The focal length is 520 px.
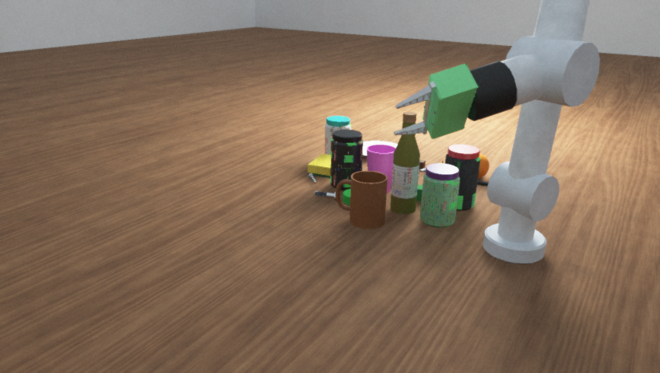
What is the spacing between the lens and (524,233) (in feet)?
3.264

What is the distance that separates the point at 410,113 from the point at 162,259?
1.959 ft

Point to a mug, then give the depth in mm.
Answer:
(366, 199), 1101 mm

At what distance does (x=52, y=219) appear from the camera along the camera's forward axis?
1.148 m

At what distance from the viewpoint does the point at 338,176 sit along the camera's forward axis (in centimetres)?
131.4

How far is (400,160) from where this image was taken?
3.795 feet

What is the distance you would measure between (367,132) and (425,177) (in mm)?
740

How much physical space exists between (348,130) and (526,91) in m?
0.642

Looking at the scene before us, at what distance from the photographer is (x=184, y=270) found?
95.8 centimetres

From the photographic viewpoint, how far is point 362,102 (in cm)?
227.6

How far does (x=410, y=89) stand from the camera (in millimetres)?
2566

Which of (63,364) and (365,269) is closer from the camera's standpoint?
(63,364)

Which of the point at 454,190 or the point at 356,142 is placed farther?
the point at 356,142

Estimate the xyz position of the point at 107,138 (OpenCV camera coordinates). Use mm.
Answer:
(-739, -159, 1722)

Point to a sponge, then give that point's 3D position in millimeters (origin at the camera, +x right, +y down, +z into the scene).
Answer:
(321, 166), at (-24, -54, 1408)

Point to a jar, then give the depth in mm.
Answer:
(440,195), 1104 mm

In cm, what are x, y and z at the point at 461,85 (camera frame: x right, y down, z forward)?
(17.6, -13.4, 69.2)

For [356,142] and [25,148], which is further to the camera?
[25,148]

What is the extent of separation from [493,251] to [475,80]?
417mm

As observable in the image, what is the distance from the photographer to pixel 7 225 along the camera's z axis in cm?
111.6
